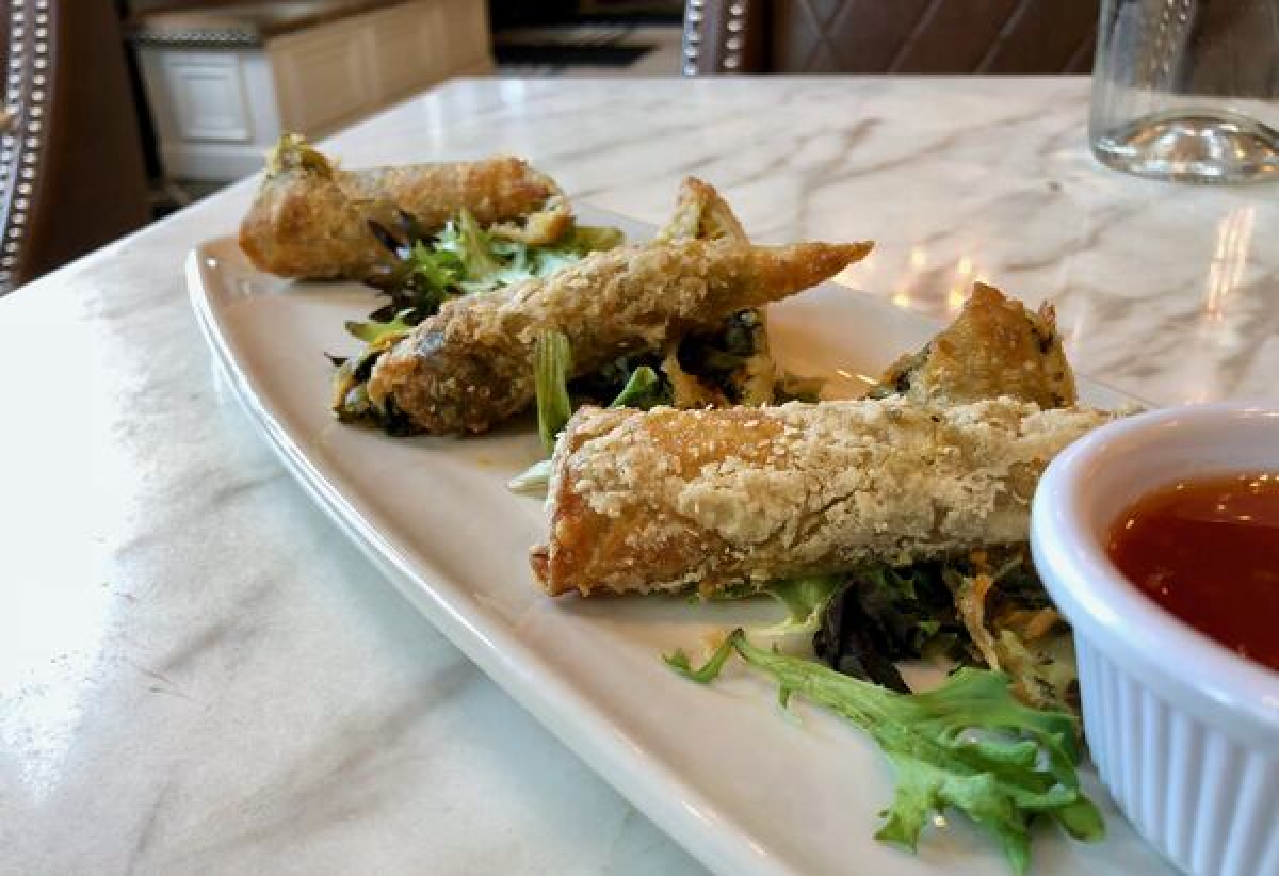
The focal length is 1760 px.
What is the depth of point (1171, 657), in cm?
22.3
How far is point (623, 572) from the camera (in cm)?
28.2
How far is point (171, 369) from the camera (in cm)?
38.5
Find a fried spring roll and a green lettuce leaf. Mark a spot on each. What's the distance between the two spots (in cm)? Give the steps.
Fried spring roll: pixel (787, 489), depth ≈ 28.2 cm
Green lettuce leaf: pixel (553, 384), depth ≈ 33.2 cm
Difference in the image plane ≈ 4.4 cm
Depth difference = 33.2 - 28.2 = 5.0 cm
Distance = √(difference in the image plane² + depth difference²) = √(4.4² + 5.0²) = 6.7 cm
